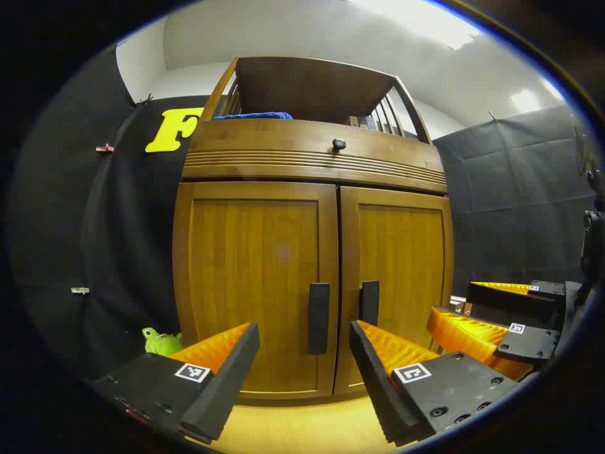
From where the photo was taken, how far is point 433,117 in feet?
6.208

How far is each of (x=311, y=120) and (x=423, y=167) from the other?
26.94 inches

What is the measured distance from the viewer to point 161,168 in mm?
687

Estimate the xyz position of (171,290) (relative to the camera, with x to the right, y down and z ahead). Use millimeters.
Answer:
(-524, 285, 647)

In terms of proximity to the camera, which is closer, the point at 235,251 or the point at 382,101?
the point at 235,251

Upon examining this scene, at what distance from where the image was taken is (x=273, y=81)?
591mm

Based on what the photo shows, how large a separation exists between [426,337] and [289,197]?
1.551 feet

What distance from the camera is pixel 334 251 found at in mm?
331

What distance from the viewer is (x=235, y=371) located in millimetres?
81

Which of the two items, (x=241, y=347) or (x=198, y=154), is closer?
(x=241, y=347)

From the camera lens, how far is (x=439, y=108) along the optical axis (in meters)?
1.939

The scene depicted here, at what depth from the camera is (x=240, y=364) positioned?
9.1cm

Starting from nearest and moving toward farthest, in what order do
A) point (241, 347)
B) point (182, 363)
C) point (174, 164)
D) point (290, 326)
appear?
point (182, 363) → point (241, 347) → point (290, 326) → point (174, 164)

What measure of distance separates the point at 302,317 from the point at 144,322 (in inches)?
30.75

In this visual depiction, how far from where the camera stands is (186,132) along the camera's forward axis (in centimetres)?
74.7

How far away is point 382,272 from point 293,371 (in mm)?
282

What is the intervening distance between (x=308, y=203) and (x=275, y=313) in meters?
0.218

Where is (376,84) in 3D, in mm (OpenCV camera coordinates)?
(297, -655, 576)

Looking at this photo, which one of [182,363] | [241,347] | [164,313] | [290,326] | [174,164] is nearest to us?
[182,363]

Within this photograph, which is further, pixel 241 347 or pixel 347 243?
pixel 347 243

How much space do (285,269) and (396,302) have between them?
0.231 metres

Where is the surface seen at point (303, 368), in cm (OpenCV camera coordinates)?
(0.2, 31.1, 30.1)

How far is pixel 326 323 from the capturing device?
29.6 cm
